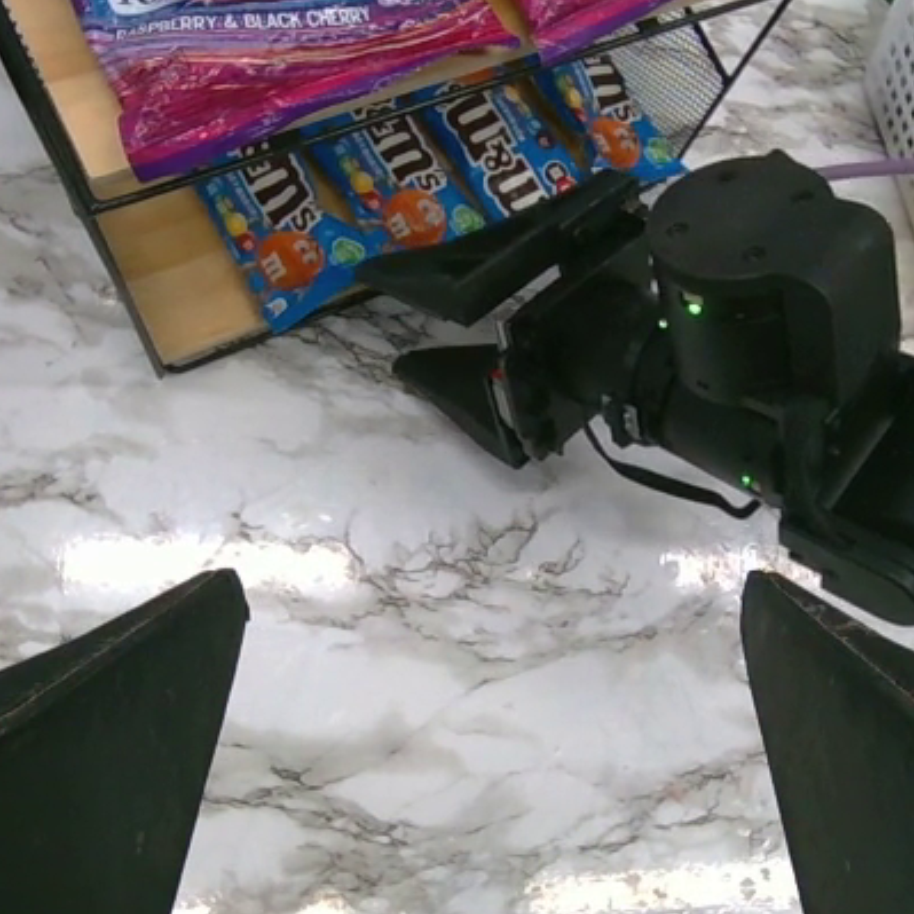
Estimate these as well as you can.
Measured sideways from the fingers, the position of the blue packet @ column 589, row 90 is 4.0cm to the right.
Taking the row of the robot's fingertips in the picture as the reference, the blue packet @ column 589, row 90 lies above it.
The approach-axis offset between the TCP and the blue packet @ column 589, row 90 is 37.8cm.
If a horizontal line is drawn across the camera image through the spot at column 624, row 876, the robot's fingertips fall above it.
